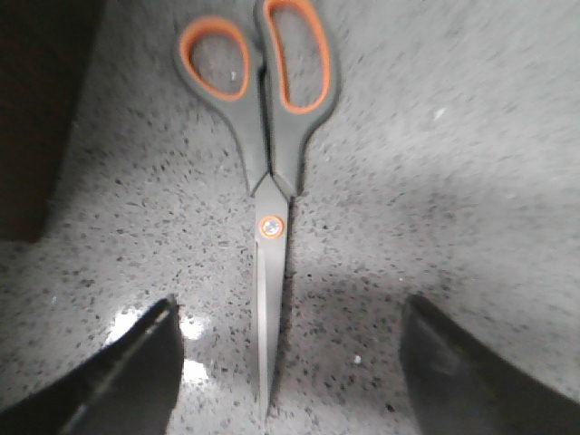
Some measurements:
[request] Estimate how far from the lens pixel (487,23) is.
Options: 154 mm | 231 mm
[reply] 231 mm
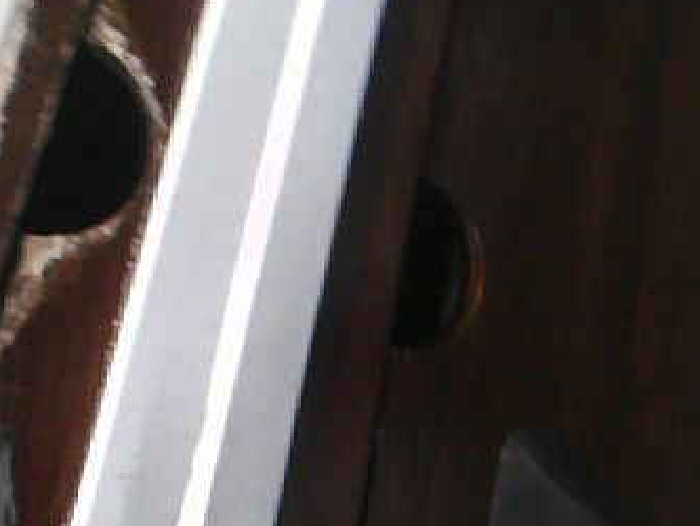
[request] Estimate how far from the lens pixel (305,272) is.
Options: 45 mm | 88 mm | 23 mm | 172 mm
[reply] 172 mm
